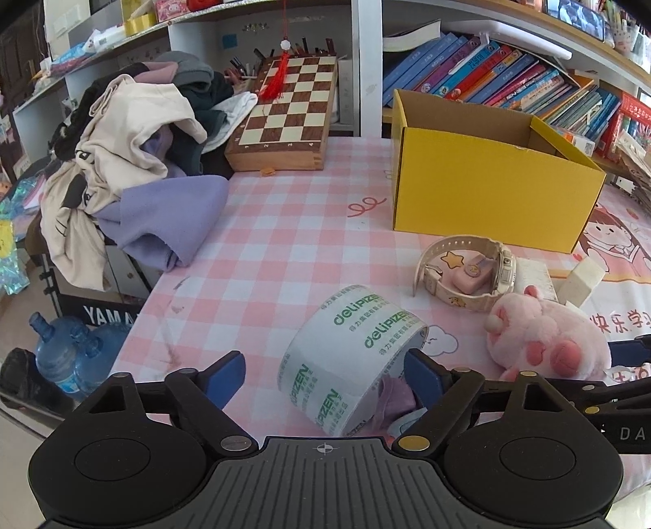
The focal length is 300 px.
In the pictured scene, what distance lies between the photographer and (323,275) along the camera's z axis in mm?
278

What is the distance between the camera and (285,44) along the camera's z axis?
1.371 feet

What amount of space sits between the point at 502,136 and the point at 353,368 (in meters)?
0.458

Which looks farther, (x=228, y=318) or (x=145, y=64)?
(x=145, y=64)

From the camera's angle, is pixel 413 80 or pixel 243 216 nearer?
pixel 243 216

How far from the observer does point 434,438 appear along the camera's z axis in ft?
0.198

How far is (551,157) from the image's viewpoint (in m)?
0.214

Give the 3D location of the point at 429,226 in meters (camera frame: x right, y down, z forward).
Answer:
(0.109, -0.058, 0.308)

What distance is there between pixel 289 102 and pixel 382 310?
1.378 ft

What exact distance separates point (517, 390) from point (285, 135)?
1.390ft

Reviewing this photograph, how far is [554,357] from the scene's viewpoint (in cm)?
13.0

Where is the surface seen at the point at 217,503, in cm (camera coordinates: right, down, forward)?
(-1.9, 3.9, 4.1)

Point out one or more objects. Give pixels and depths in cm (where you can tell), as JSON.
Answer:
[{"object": "tape roll", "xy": [350, 360], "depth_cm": 13.1}, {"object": "toy car", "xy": [396, 400], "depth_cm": 15.8}, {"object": "pig", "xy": [545, 337], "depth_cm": 14.4}, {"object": "water bottles", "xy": [61, 358]}, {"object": "pink checked tablecloth", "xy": [285, 244], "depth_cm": 31.1}, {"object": "yellow cardboard box", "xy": [488, 191], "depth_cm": 26.1}]

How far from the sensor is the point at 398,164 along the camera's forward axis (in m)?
0.266

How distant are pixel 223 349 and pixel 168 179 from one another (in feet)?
0.704

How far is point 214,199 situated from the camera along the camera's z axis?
30.9 cm

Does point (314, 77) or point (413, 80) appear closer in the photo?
point (314, 77)

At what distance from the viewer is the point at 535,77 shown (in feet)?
1.373
